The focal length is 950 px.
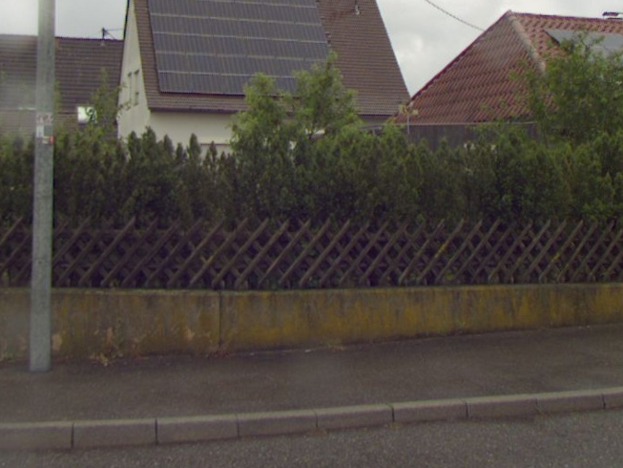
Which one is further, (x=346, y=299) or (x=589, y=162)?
(x=589, y=162)

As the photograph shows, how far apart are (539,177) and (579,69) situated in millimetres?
6347

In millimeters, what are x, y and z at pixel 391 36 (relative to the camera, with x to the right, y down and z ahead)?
(2884, -6919, 34464)

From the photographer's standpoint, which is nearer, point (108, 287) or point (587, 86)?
point (108, 287)

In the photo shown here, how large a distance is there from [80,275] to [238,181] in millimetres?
1592

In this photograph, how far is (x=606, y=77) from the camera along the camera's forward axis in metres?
14.0

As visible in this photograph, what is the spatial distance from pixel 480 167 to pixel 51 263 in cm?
410

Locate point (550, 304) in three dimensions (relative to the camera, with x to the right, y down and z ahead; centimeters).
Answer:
(217, 61, 897)

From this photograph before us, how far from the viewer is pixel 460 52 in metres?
23.5

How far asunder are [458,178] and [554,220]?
1019 mm

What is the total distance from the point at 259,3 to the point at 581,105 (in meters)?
21.2

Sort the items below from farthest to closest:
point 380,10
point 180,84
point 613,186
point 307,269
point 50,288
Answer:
point 380,10 > point 180,84 > point 613,186 > point 307,269 > point 50,288

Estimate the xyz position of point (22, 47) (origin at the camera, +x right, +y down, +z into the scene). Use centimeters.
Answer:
(-1614, -998, 5114)

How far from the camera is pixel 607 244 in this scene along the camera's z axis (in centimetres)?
952

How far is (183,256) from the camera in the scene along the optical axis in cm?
823

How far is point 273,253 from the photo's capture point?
8.27 m

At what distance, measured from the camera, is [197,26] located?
105ft

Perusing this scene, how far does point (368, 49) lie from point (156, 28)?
7.67 meters

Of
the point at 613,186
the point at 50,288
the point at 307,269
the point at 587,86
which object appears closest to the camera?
the point at 50,288

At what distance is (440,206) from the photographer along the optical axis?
29.6ft

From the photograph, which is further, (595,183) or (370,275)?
(595,183)

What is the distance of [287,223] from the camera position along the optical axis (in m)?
8.02

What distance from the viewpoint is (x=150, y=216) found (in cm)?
817
